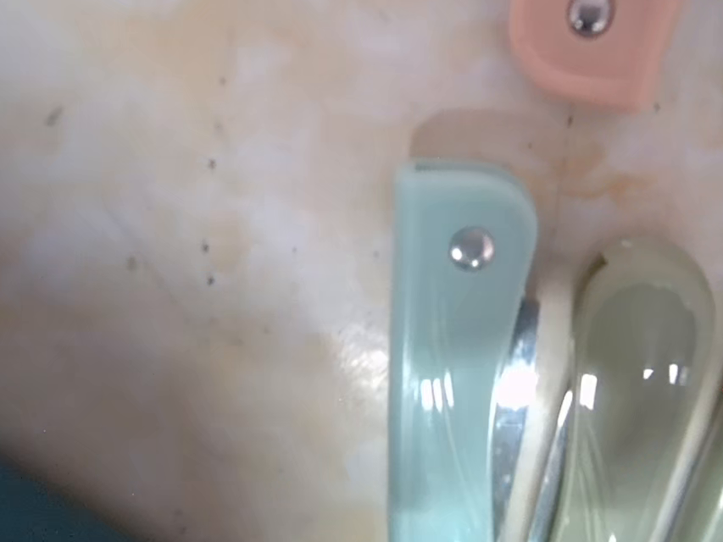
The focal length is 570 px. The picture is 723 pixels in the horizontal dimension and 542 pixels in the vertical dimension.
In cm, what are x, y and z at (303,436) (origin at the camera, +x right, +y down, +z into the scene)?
(-1.0, 3.0, 11.7)

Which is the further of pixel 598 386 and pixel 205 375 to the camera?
pixel 205 375

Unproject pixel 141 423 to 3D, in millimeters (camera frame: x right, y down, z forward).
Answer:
(-40, 27, 122)

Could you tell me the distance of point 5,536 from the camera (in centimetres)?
11.8

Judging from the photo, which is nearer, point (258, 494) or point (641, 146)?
point (641, 146)

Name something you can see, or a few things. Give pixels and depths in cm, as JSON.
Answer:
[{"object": "light blue fruit knife", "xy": [454, 393], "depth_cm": 9.6}]

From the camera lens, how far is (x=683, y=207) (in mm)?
83

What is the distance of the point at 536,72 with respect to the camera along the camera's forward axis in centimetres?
7.4

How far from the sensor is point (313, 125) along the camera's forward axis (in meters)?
0.091

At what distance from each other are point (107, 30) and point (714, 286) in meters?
0.101

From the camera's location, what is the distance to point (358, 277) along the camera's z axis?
0.328 ft

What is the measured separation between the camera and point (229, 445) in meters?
0.121

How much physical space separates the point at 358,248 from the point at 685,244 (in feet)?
0.180

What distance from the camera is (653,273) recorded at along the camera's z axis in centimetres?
8.2

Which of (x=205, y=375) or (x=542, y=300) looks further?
(x=205, y=375)

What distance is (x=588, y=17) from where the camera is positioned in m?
0.068

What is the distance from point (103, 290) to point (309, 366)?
0.120 ft
